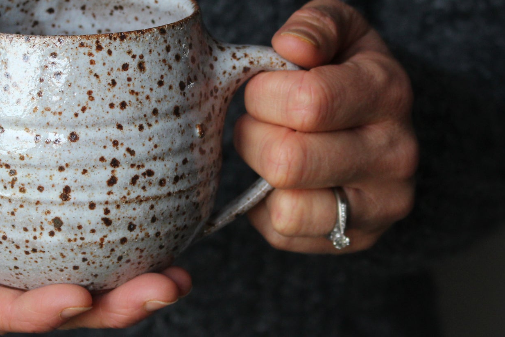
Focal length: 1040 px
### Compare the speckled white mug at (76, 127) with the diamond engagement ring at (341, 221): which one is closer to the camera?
I'd say the speckled white mug.

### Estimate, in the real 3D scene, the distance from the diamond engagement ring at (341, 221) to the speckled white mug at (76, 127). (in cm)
It's about 10.6 cm.

